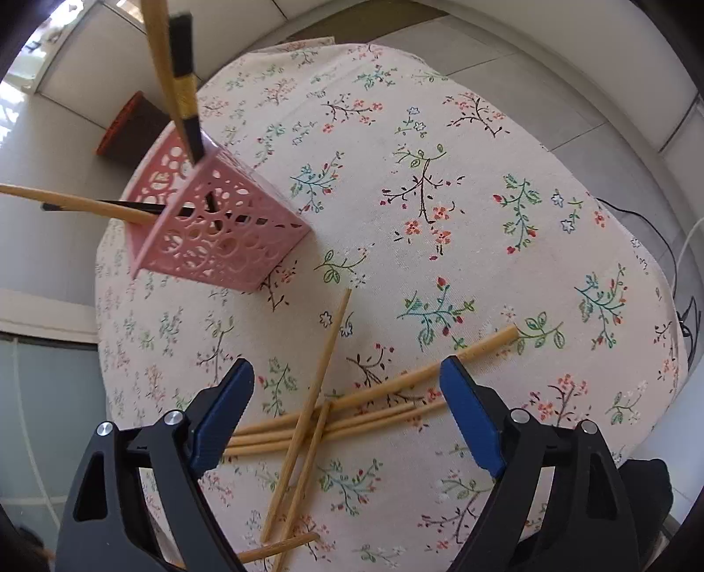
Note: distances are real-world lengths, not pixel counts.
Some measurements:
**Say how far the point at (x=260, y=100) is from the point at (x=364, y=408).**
Best guess: 329 mm.

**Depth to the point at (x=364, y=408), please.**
Maybe 156 mm.

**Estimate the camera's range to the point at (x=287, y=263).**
It's about 191 mm away.

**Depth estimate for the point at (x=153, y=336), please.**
That's 244 mm.

